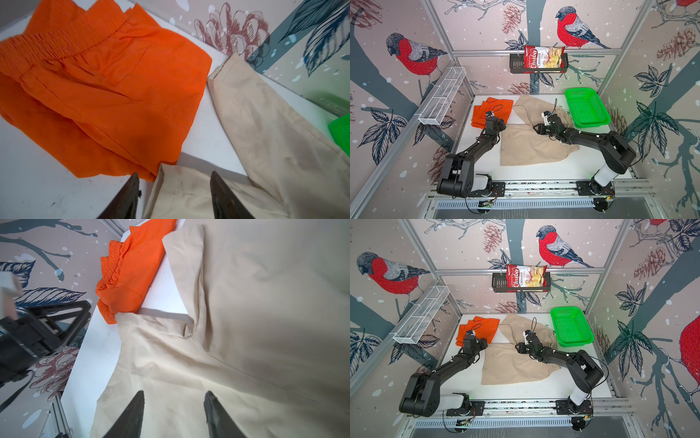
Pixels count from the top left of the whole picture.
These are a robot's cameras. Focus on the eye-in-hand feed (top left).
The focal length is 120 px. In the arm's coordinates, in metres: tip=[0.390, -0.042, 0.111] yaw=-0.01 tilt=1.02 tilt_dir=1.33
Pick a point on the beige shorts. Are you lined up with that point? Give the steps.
Beige shorts: at (189, 191)
Where the gripper would land if lowered straight down: (152, 179)
Offset right in the picture ≈ 0.047 m
Offset up in the picture ≈ -0.013 m
Picture right, in the arm's axes = (cos(yaw), sin(yaw)) = (cos(-0.01), sin(-0.01)) = (1.000, -0.010)
Picture up, in the arm's axes = (-sin(yaw), cos(yaw)) = (0.010, 1.000)
Move = offset right × picture right + offset up × picture up = 0.047 × (1.000, -0.010) + (-0.013) × (0.010, 1.000) = (0.047, -0.013) m
Target = tip + move = (0.390, -0.042) + (0.047, -0.013) = (0.437, -0.055) m
Distance to move = √(0.047² + (-0.013)²) = 0.049 m
Lined up (within 0.02 m)? 0.049 ≥ 0.02, so no
